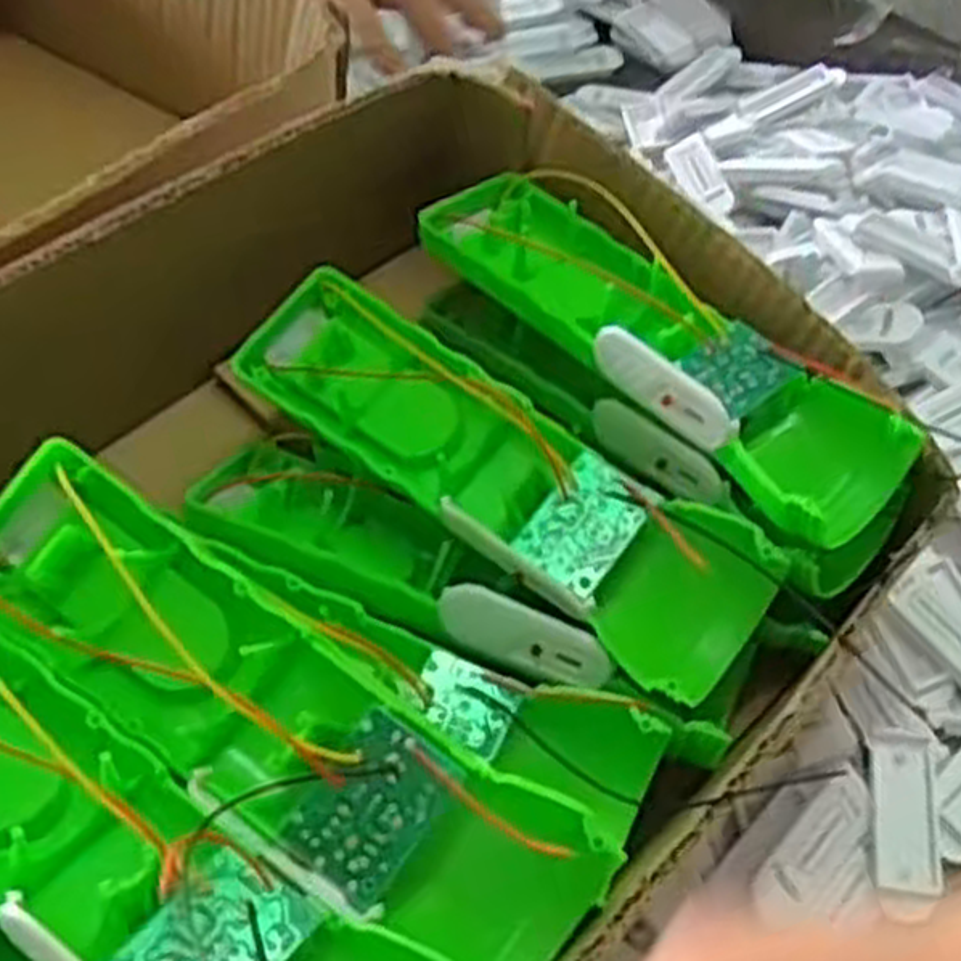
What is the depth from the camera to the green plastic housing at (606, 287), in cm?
37.6
